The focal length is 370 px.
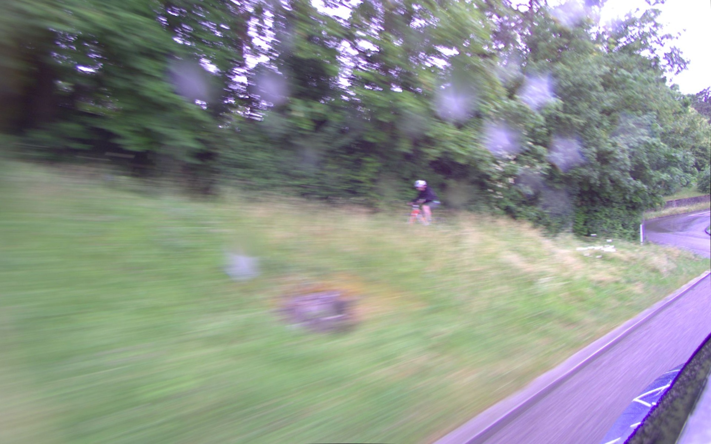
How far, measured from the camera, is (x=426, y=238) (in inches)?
300

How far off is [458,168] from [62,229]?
14.6m

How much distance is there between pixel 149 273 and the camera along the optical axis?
426 cm

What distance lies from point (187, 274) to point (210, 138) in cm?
612

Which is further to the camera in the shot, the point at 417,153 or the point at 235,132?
the point at 417,153

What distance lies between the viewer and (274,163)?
10.1 m

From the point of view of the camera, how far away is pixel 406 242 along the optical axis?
7.39m

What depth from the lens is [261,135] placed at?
10.5 meters

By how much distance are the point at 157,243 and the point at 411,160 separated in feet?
33.4

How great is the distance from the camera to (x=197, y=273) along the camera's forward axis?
4.56 meters

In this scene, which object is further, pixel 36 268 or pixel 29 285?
pixel 36 268

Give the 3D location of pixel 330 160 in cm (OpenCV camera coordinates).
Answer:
(-60, -169, 1122)

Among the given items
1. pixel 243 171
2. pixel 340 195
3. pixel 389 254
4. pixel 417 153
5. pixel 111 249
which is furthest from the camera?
pixel 417 153

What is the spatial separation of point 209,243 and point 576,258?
6.92 m

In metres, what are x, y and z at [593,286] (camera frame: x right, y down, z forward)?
(4.38, 1.19, 6.64)

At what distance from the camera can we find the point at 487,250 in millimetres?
7327

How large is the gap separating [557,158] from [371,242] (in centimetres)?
1144

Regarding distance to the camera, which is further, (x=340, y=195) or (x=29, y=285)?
(x=340, y=195)

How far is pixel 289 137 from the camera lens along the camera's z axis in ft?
34.4

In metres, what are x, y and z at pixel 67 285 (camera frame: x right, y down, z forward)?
(-2.74, 0.63, 3.55)

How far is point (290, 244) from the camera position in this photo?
586cm

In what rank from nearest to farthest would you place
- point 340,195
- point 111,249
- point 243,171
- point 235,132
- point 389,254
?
1. point 111,249
2. point 389,254
3. point 243,171
4. point 235,132
5. point 340,195

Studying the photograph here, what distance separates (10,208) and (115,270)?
1718 mm
